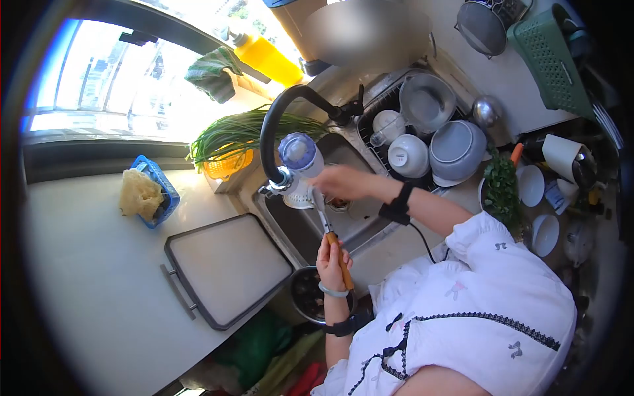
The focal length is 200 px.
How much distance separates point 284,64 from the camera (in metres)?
0.424

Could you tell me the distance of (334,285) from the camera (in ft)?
1.313

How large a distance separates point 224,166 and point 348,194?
439mm

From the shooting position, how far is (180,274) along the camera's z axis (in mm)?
357

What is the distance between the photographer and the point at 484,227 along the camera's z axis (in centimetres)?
24.9

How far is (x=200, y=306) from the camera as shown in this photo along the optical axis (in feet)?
1.140

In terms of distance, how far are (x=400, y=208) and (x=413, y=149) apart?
0.617ft

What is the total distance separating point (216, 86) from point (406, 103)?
19.56 inches

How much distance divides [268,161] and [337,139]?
1.723 feet

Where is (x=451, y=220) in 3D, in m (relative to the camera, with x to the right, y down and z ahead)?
(0.234, 0.048, 0.320)

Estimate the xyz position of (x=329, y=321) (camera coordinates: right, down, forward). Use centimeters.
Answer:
(1.0, 27.9, 38.4)

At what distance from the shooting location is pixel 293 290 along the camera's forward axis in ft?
1.969

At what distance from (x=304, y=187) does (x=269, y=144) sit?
0.674 feet

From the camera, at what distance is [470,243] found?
0.843ft

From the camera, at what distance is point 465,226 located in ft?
0.914

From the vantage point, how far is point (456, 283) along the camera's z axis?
0.231 m

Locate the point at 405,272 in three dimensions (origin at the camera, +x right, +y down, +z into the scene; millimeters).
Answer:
(191, 185, 430)
